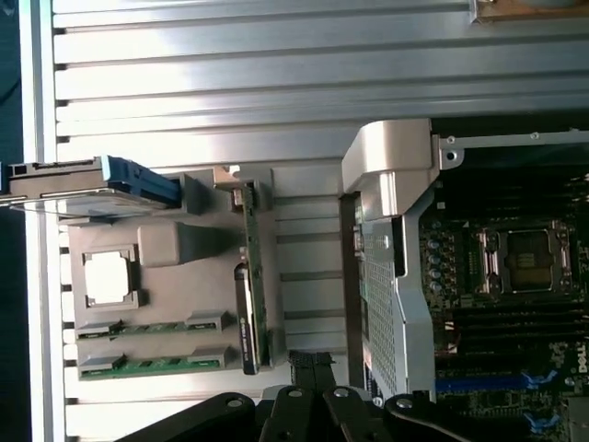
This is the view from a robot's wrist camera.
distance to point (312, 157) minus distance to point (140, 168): 12.5 centimetres
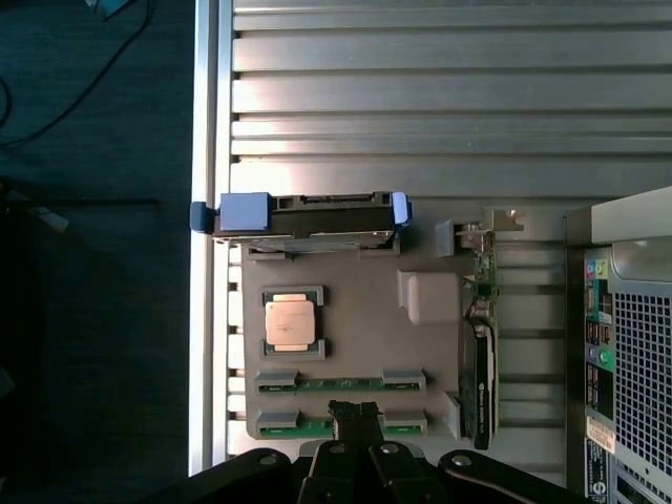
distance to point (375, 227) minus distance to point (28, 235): -108.0 centimetres
